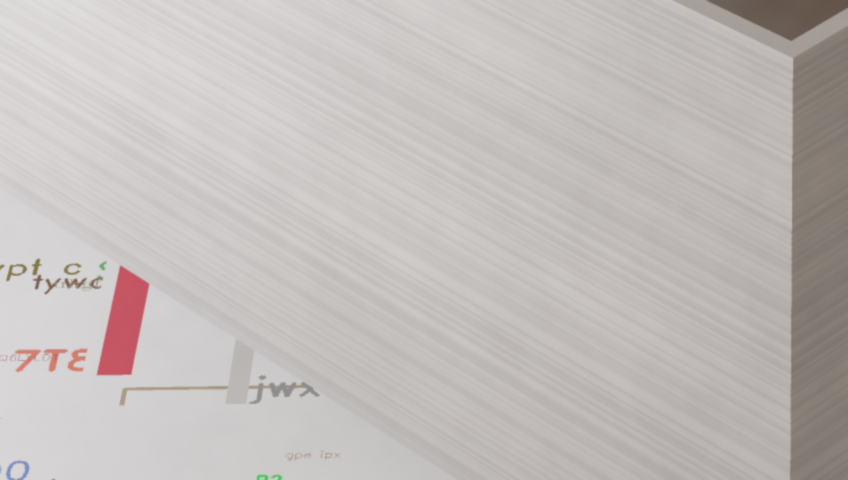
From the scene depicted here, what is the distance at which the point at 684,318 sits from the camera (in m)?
0.949

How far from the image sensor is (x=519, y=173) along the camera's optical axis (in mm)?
979

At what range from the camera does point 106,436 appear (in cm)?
110.9

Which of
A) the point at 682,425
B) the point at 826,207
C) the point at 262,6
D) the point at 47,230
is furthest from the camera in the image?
the point at 47,230

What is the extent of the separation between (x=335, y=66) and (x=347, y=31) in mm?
17

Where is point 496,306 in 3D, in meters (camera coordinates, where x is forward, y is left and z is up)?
(1.019, -0.022, -0.020)

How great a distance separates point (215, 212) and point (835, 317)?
26.8 centimetres

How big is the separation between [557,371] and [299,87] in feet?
0.405

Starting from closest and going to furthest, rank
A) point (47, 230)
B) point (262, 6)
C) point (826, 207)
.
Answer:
1. point (826, 207)
2. point (262, 6)
3. point (47, 230)

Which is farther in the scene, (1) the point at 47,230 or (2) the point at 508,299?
(1) the point at 47,230

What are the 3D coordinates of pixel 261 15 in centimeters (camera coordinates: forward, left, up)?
(104.6, 5.0, 7.0)

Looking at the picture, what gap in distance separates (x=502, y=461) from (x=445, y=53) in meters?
0.145

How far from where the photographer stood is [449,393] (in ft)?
3.480

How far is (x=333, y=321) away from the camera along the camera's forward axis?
1.095 metres

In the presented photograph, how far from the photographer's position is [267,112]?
1069 millimetres

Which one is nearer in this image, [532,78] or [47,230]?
[532,78]

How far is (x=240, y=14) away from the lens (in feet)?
3.462

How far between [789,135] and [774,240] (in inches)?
1.44

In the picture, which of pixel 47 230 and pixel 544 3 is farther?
pixel 47 230

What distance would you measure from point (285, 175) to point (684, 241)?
186 mm

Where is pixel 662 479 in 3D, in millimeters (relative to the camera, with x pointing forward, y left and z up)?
(993, -70, -71)

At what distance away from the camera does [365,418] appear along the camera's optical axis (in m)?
1.107

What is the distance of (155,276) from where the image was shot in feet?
3.845
